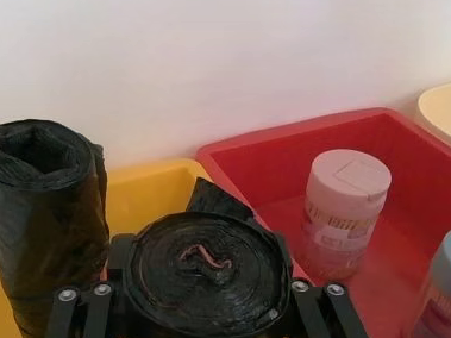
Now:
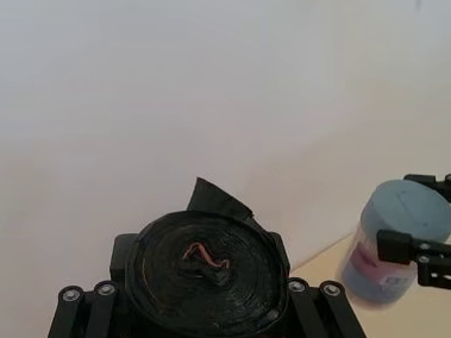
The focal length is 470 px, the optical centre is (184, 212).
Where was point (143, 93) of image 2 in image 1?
out of view
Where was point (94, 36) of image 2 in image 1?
out of view
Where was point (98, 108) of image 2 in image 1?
out of view
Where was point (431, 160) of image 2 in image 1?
out of view
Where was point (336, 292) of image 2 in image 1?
on the gripper
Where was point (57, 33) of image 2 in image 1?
out of view
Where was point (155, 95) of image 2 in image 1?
out of view
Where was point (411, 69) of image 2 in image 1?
out of view
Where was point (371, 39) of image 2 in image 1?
out of view
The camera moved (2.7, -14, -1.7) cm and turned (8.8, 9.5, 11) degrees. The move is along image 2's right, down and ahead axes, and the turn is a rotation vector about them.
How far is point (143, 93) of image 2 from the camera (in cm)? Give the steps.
In image 1: out of view, so can't triangulate
Depth ≈ 30.5 cm
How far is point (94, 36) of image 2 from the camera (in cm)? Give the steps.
In image 1: out of view, so can't triangulate
Depth ≈ 27.0 cm
